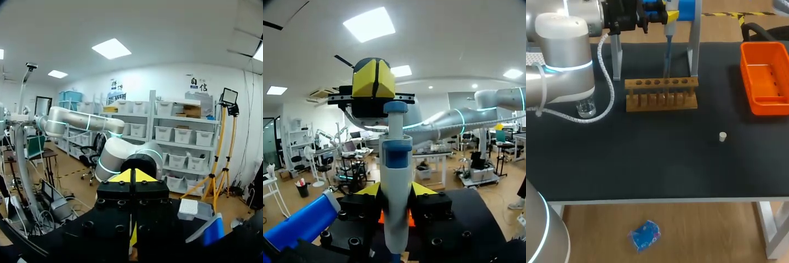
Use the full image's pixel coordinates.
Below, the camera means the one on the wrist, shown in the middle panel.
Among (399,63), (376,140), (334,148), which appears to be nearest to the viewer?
(399,63)

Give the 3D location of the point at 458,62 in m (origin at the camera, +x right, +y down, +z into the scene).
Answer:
(1.536, -1.716, 2.273)

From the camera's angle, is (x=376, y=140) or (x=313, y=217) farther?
(x=376, y=140)

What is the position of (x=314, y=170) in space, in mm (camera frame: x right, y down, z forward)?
(-2405, 1142, 2876)

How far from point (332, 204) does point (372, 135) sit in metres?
5.49

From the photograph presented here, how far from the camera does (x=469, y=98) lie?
191.3cm

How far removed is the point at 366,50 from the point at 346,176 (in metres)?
2.33

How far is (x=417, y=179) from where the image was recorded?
7.866 ft

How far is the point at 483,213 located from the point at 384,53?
260.5cm

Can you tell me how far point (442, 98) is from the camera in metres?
4.83

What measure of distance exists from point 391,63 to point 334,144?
7.454 ft

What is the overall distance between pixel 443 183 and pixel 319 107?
221.82 inches

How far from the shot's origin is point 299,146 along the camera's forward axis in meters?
3.46

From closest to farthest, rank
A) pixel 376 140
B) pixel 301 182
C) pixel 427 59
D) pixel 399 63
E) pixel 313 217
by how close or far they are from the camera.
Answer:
pixel 313 217 < pixel 301 182 < pixel 427 59 < pixel 399 63 < pixel 376 140

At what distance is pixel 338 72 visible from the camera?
7.936ft

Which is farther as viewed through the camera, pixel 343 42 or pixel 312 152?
pixel 312 152

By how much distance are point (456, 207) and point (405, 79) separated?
368.6 cm

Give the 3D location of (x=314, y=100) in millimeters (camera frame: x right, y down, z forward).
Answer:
(-3014, -1216, 3743)

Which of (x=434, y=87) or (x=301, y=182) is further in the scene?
(x=434, y=87)

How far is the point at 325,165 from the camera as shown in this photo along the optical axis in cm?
206.3

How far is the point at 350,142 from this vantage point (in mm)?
2284

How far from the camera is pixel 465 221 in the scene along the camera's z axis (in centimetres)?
33.3

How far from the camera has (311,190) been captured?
1977 millimetres
